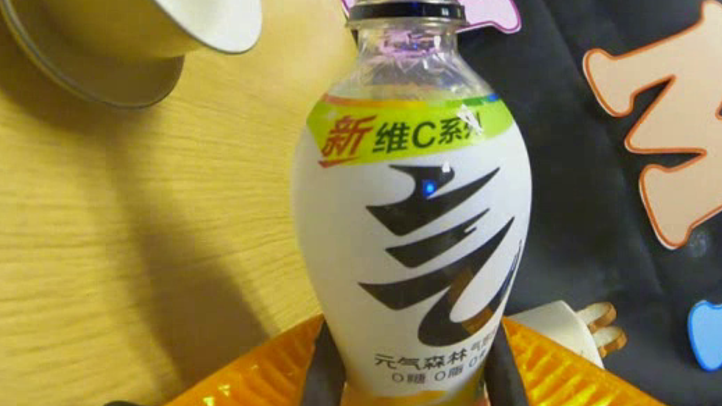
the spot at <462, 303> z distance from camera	4 in
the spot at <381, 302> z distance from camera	4 in
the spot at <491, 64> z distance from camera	26 in
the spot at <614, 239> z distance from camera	24 in
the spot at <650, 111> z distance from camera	23 in
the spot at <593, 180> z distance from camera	25 in
